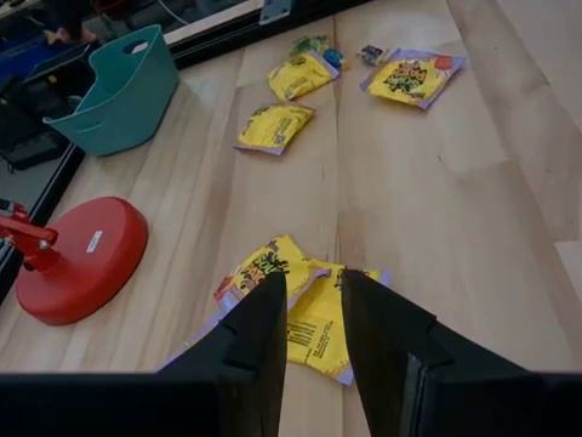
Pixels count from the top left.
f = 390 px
pixel (35, 183) camera distance = 245.1 cm
depth reading for pixel (214, 196) = 40.6 cm
pixel (209, 290) / pixel (535, 219) distance = 24.9 cm
